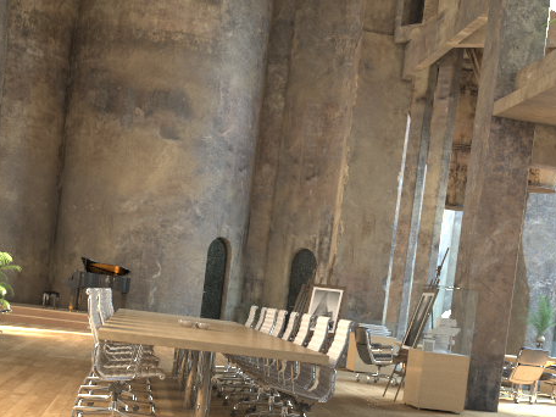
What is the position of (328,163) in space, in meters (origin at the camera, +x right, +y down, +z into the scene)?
(1.31, -1.11, 27.96)

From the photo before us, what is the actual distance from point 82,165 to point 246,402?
18.6 meters

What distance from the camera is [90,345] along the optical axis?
1825 centimetres

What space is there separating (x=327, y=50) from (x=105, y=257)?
25.6 ft

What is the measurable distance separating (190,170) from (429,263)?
887 cm

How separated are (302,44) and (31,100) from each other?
714cm

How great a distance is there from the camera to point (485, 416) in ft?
43.0

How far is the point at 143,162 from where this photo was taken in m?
27.0

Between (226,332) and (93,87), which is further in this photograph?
(93,87)

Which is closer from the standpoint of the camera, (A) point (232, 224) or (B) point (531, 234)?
(B) point (531, 234)

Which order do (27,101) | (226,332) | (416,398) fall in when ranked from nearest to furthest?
1. (226,332)
2. (416,398)
3. (27,101)

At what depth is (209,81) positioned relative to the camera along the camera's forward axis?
27493 mm

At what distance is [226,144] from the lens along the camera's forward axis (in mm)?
27784

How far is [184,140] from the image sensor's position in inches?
1070

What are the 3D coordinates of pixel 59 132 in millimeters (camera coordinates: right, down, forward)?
(-5579, -1886, 28300)

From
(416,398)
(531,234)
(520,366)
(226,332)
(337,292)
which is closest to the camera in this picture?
(226,332)

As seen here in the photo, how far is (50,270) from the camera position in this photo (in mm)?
28249

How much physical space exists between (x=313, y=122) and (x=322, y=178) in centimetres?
151

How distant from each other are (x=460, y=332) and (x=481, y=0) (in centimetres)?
3843

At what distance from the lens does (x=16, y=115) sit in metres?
27.1

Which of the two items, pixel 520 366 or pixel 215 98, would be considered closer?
pixel 520 366

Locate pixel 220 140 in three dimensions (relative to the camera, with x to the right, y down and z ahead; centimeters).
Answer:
(-144, -166, 2765)

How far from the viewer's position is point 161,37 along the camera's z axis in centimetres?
2727
